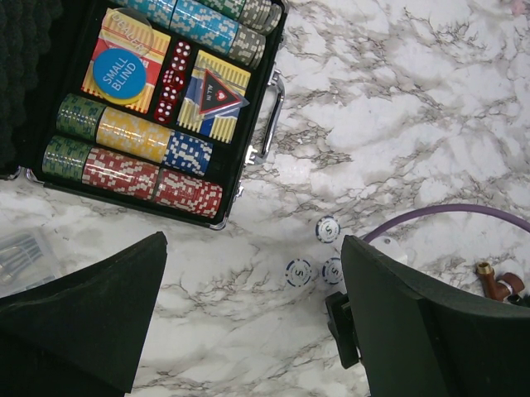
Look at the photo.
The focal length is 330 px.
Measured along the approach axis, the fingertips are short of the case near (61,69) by 215 mm.
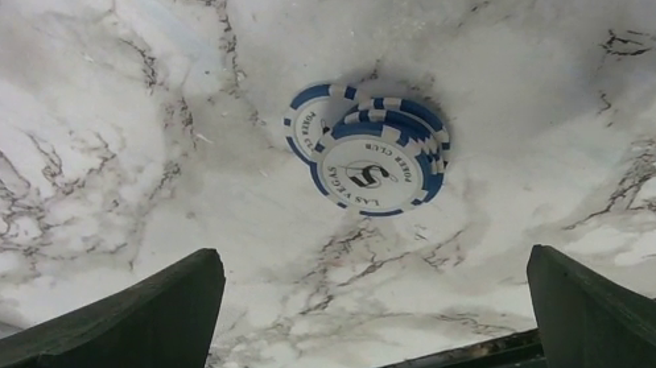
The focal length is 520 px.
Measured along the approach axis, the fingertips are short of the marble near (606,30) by 45 mm.
